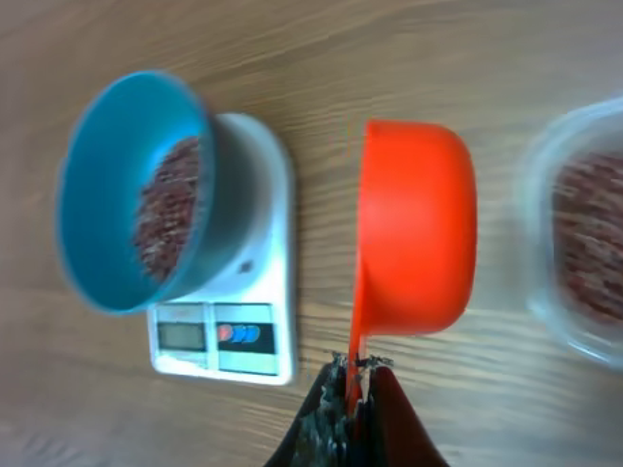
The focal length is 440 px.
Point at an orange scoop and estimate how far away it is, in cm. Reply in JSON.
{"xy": [418, 196], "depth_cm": 10.1}
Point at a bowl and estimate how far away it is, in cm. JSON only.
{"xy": [147, 113], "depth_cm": 34.3}
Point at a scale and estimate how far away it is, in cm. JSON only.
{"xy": [223, 337], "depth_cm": 35.6}
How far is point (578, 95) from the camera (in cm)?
26.7
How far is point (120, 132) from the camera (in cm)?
34.8
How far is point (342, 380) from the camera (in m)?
0.083
